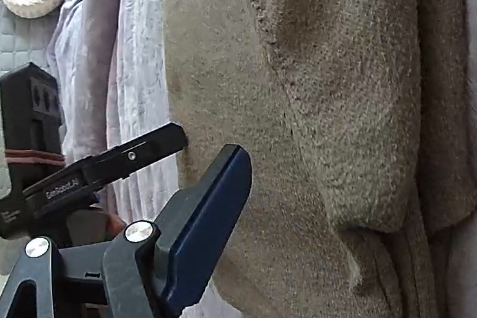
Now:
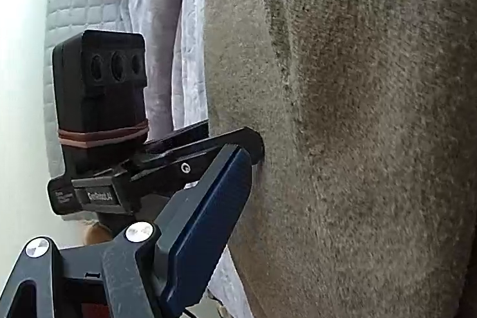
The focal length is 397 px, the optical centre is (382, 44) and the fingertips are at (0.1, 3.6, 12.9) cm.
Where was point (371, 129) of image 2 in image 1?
[336, 20]
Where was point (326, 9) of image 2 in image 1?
out of view
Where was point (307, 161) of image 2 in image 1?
[280, 74]
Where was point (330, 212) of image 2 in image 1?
[304, 105]
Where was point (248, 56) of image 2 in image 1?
[215, 23]
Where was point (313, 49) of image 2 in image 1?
out of view
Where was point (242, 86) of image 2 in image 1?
[208, 49]
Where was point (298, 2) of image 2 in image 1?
out of view
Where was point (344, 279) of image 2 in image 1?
[323, 150]
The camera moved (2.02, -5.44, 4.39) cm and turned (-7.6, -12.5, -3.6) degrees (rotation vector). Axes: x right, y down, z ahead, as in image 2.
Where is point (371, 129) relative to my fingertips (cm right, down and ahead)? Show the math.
Same point in image 1: (336, 20)
Lens distortion: small
Corrected for the turn = (336, 20) rotated by (7.6, 12.5, 3.6) degrees = (426, -34)
Parallax in y = -34 - 129 = -163 px
Pixels from centre = -34 - 44 = -78 px
Depth = (focal length * move down - pixels from centre * move ahead) / parallax = (397 * (-5.44) - (-78) * 4.39) / (-163) = (-2159.68 - (-342.42)) / (-163) = -1817.26 / (-163) = 11.1 cm
Right of the camera = (x - centre x) * depth / focal length = (371 - 382) * 11.1 / 397 = -0.3 cm
Down from the camera = (y - centre y) * depth / focal length = (129 - 44) * 11.1 / 397 = 2.4 cm
Offset = (right, down, depth) - fingertips = (-0.3, 2.4, 11.1) - (0.1, 3.6, 12.9) = (-0.4, -1.2, -1.8) cm
Would the fingertips close on that exact spot? maybe
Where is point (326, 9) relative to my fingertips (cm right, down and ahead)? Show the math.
Same point in image 1: out of view, so can't triangulate
Depth ≈ 11.2 cm
Right of the camera = (x - centre x) * depth / focal length = (326 - 382) * 11.2 / 397 = -1.6 cm
Down from the camera = (y - centre y) * depth / focal length = (9 - 44) * 11.2 / 397 = -1.0 cm
Offset = (right, down, depth) - fingertips = (-1.6, -1.0, 11.2) - (0.1, 3.6, 12.9) = (-1.7, -4.6, -1.7) cm
Would the fingertips close on that exact spot? no
